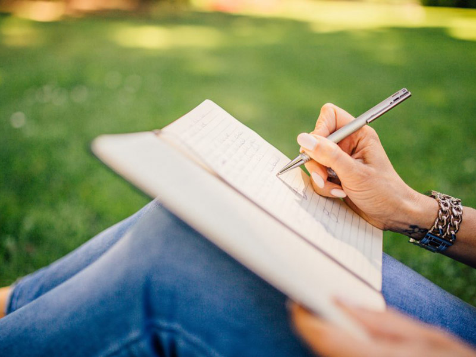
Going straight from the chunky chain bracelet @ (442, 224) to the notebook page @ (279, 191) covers 5.8 in.
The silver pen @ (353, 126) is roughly 0.4 in across.
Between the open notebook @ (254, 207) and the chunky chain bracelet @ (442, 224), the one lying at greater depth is the chunky chain bracelet.
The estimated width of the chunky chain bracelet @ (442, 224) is 0.8 in.
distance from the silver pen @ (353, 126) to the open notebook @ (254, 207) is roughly 5.8 in
